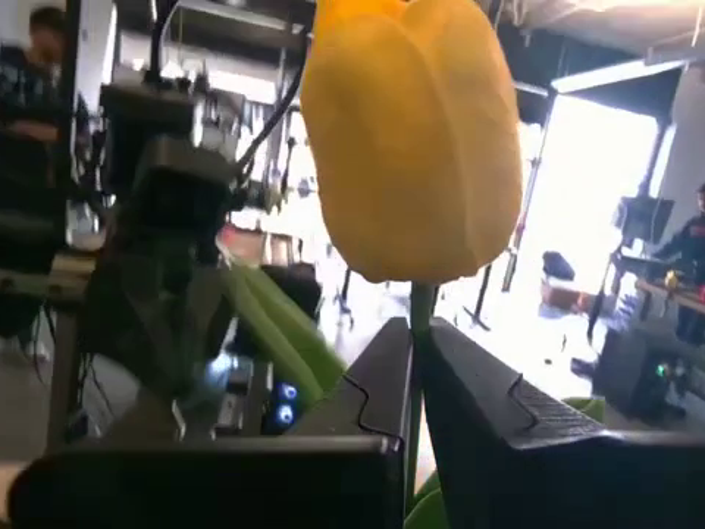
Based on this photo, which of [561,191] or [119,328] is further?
[561,191]

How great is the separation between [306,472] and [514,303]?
5.001 meters

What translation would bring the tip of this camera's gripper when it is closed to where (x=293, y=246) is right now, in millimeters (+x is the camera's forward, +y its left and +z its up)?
(2061, 281, 101)

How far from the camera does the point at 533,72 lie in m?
4.458

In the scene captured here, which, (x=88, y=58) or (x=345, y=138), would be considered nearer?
(x=345, y=138)

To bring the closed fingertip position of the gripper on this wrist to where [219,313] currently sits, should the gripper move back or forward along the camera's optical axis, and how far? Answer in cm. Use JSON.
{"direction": "forward", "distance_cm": 15.1}

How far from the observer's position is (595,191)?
14.189 feet

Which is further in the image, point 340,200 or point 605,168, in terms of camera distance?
point 605,168

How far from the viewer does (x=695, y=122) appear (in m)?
4.004

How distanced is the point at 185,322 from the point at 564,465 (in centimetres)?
22.5

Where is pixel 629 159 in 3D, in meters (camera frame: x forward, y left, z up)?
(4.248, -2.579, 0.978)

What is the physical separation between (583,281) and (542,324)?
571 mm

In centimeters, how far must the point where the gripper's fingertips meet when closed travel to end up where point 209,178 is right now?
19.3

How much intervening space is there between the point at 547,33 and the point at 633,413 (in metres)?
3.504

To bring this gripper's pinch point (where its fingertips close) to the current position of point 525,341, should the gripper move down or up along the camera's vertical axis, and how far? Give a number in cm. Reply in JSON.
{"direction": "down", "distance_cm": 63.0}

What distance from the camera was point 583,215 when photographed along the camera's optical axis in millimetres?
4359

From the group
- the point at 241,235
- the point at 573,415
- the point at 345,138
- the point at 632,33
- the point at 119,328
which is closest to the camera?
the point at 573,415

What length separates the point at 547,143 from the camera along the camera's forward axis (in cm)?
441.5

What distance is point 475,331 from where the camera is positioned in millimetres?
4010

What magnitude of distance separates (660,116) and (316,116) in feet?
17.101

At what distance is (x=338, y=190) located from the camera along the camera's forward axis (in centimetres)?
8.6

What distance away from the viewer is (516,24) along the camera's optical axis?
14.494ft

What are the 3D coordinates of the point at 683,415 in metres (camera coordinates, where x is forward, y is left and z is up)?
(2.910, -2.122, -0.965)

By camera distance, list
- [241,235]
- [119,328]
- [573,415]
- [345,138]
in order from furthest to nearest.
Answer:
[241,235], [119,328], [345,138], [573,415]

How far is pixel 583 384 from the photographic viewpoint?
3280 millimetres

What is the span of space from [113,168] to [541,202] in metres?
4.629

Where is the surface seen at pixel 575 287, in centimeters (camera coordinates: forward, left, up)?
(439.1, -211.5, -21.5)
